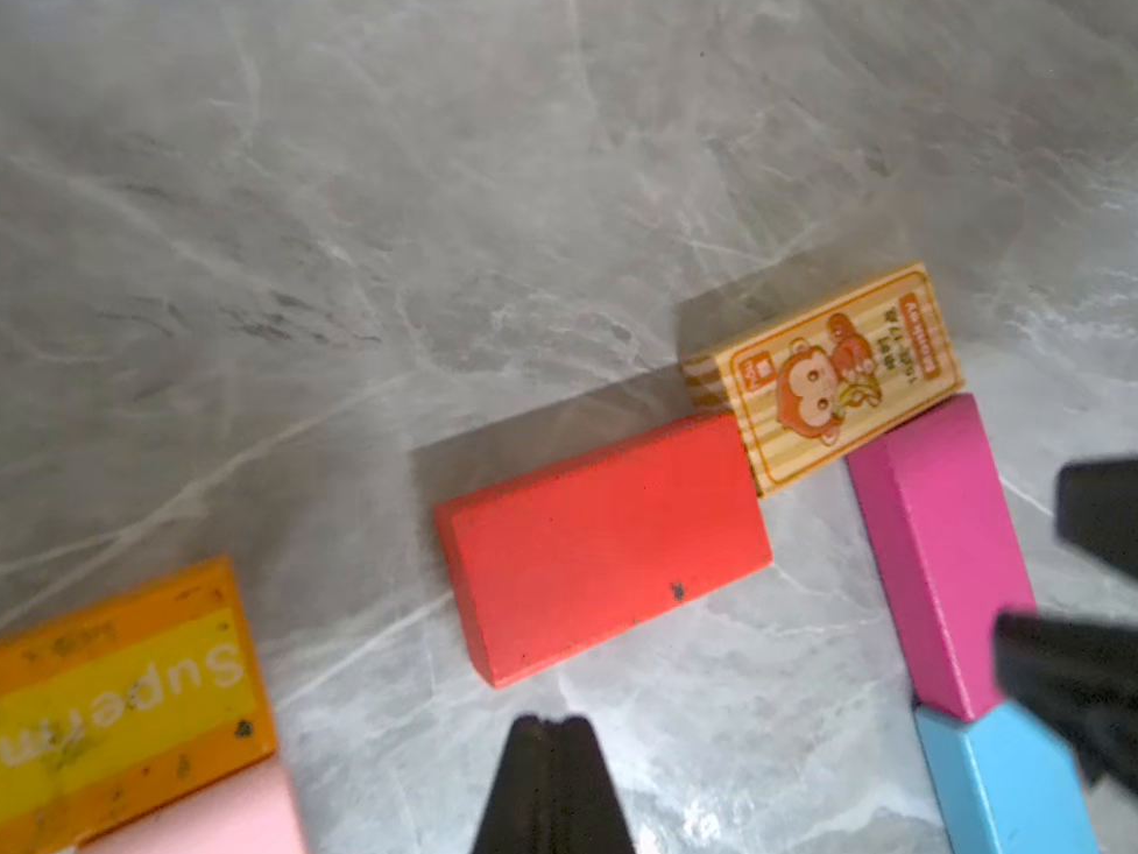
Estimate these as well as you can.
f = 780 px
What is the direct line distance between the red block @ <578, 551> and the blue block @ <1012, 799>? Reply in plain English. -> Measured in 3D, the distance from the red block @ <578, 551> to the blue block @ <1012, 799> is 4.6 inches.
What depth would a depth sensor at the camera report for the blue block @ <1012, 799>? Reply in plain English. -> In camera coordinates, the blue block @ <1012, 799> has a depth of 6.7 inches.
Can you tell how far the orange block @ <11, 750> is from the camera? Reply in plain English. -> The orange block @ <11, 750> sits 4.3 inches from the camera.
